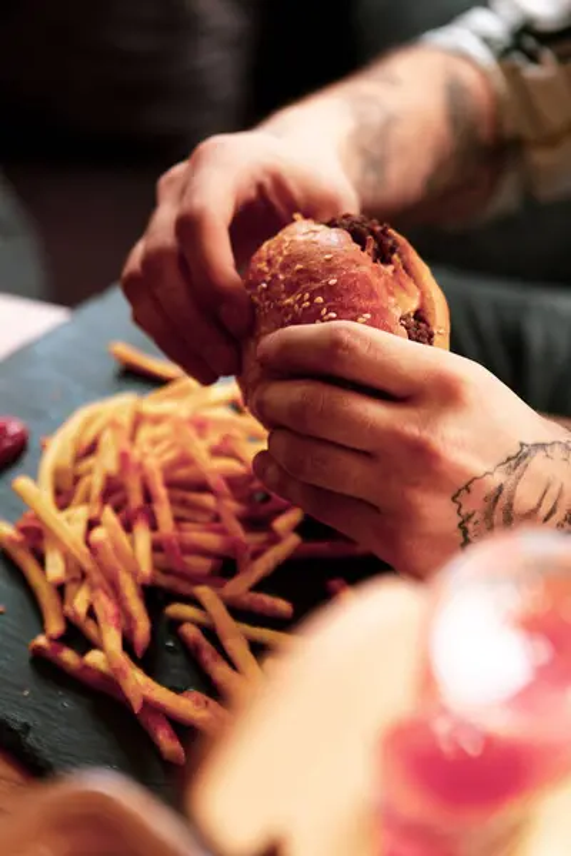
The distance from the single french fry at x=113, y=691 to the burger at x=341, y=284 is 19.7 cm.
The distance from the spot at pixel x=553, y=625 to the spot at pixel x=146, y=492 is 37.2 cm.
The distance from the spot at pixel x=486, y=430 to the spot at pixel x=480, y=689 is 19.9 cm.
Between the single french fry at x=113, y=691 and the spot at pixel x=480, y=689, the one more in the foreground is the spot at pixel x=480, y=689.
The z-distance from the camera to the burger is 62.6 cm.
The distance between the lens and the spot at pixel x=146, y=492 is 72.3 cm.
Seen from the camera, the spot at pixel x=553, y=625 lies at a depth of 37.7 cm.
Looking through the camera, the spot at pixel x=486, y=430 is about 55.4 cm away.
